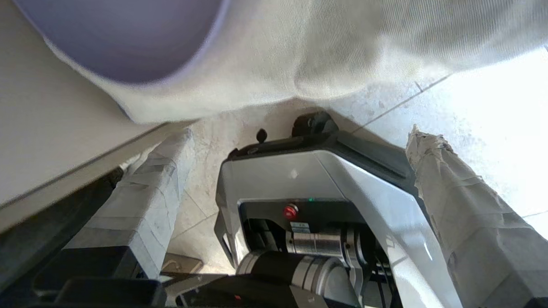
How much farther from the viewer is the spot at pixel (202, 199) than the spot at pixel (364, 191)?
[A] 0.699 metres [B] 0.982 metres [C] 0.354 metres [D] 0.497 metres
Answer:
[A]
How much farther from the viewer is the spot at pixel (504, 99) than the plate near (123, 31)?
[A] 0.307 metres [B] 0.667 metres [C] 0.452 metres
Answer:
[A]
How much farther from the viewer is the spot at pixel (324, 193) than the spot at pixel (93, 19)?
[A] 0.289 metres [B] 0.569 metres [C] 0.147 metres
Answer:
[A]
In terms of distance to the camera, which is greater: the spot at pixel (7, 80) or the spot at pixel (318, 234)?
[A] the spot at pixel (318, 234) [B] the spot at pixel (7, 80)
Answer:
[A]
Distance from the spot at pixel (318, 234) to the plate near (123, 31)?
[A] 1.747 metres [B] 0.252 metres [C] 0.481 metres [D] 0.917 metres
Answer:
[C]
